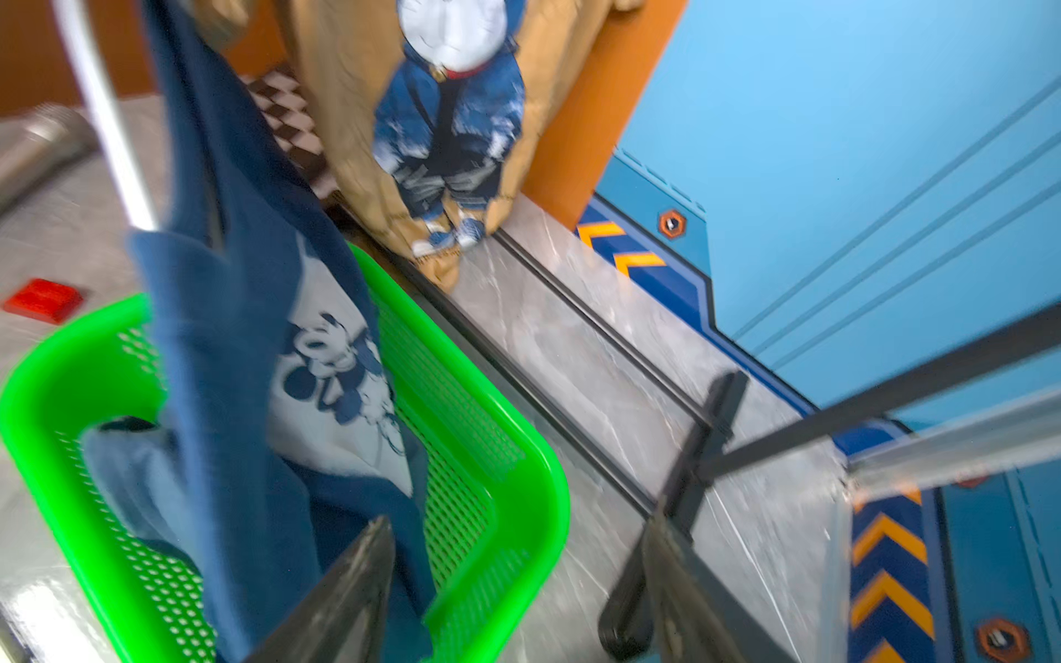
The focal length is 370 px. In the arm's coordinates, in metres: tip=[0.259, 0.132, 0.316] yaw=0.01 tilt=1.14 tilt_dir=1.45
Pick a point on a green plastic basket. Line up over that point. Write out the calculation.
Green plastic basket: at (547, 488)
Spot straight below the gripper: (431, 598)
Error right in the image: about 0.086 m
Error up in the image: about 0.074 m
Image right, in the arm's axes = (cos(yaw), sin(yaw)) = (cos(0.01), sin(0.01)) = (1.000, 0.010)
Image up, in the arm's axes = (-sin(yaw), cos(yaw)) = (-0.010, 1.000)
Move = error right * image right + error up * image up = 0.086 * (1.000, 0.010) + 0.074 * (-0.010, 1.000) = (0.085, 0.075) m
Target = tip + move = (0.259, 0.132) + (0.085, 0.075) = (0.344, 0.207) m
Distance to move = sqrt(0.085^2 + 0.075^2) = 0.113 m
Lined up to begin with (within 0.02 m)? 0.113 >= 0.02, so no
